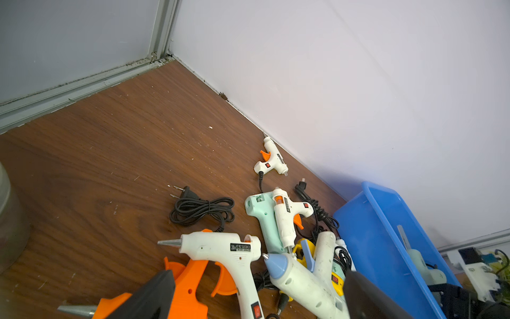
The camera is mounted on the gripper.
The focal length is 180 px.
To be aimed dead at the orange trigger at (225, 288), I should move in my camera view down.
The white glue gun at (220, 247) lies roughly 0.128 meters from the fingertips.
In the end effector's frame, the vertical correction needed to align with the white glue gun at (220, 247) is 0.082 meters down.
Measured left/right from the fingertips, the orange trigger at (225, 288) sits 0.034 meters to the left.
